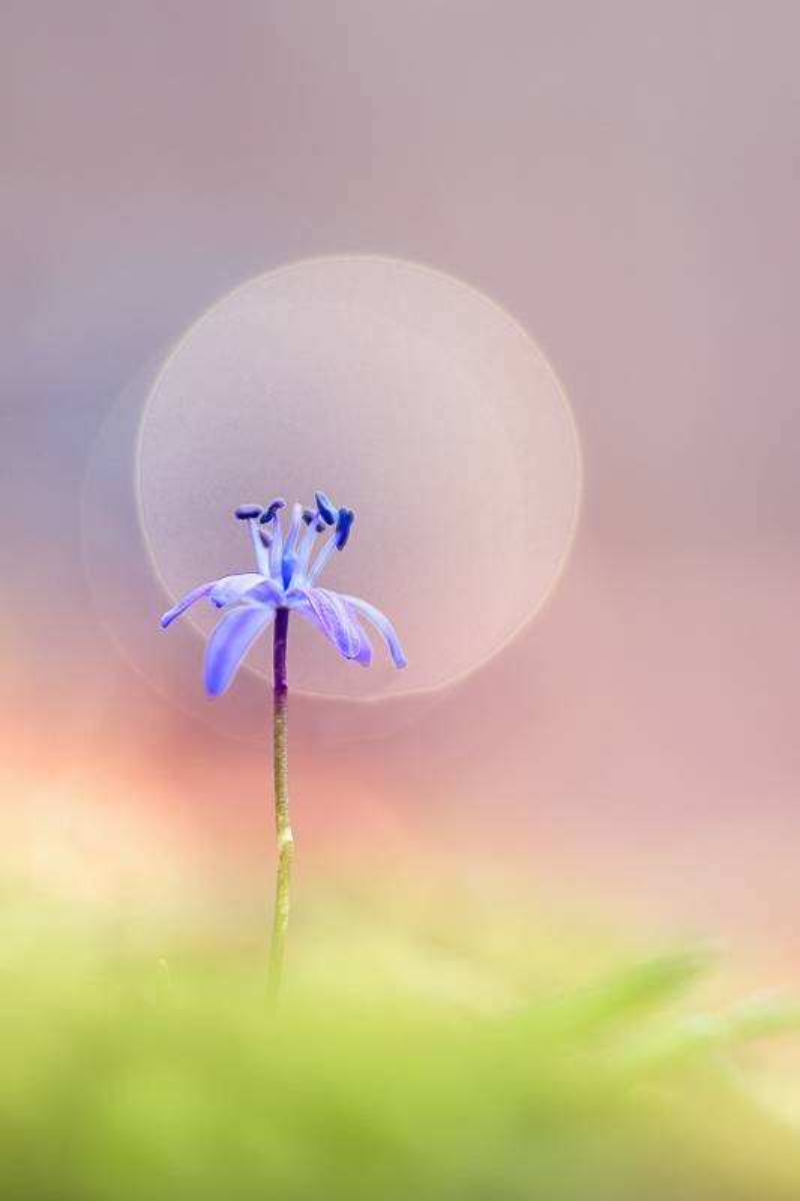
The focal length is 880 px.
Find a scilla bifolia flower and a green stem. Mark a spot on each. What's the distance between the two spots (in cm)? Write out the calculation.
Scilla bifolia flower: pixel (273, 605), depth ≈ 6.9 cm
Green stem: pixel (279, 809), depth ≈ 6.3 cm
Offset across the image ≈ 1.5 cm
Depth offset = 6.9 - 6.3 = 0.6 cm
Distance = √(offset across the image² + depth offset²) = √(1.5² + 0.6²) = 1.6 cm
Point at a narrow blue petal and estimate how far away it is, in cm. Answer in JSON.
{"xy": [233, 644], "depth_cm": 6.5}
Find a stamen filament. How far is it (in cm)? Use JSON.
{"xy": [303, 554], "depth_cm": 8.4}
